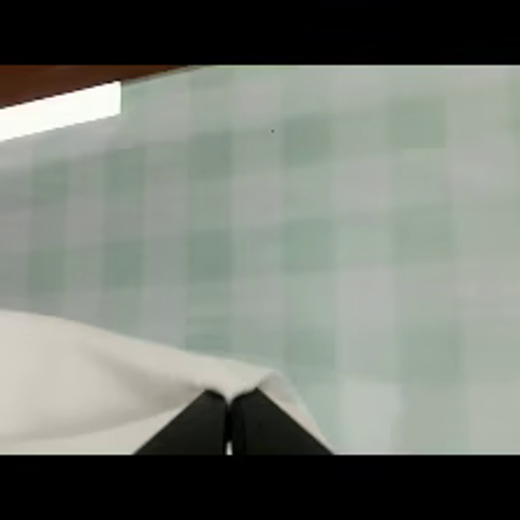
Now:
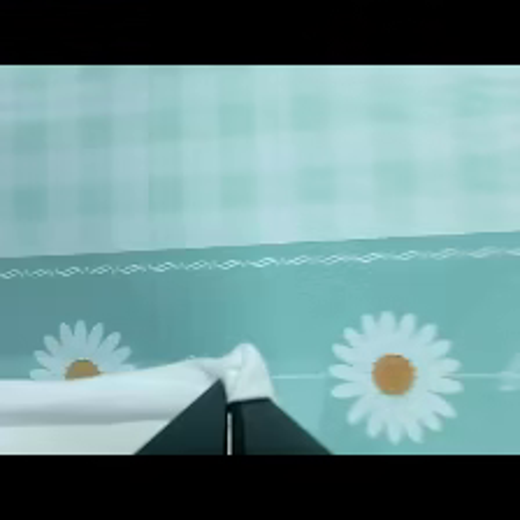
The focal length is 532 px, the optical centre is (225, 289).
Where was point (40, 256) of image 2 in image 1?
out of view
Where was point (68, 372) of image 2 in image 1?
out of view
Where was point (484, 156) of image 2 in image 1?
out of view
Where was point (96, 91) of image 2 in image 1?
[127, 297]
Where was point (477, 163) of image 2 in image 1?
out of view
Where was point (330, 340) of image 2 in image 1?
out of view
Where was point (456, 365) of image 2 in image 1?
out of view
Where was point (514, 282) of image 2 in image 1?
out of view
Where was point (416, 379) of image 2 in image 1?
out of view
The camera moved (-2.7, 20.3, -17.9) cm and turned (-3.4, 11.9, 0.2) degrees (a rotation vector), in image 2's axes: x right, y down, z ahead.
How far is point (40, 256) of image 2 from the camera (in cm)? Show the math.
In image 1: out of view, so can't triangulate
Depth ≈ 57.8 cm
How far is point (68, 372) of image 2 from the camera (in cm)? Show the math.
In image 1: out of view, so can't triangulate
Depth ≈ 55.6 cm
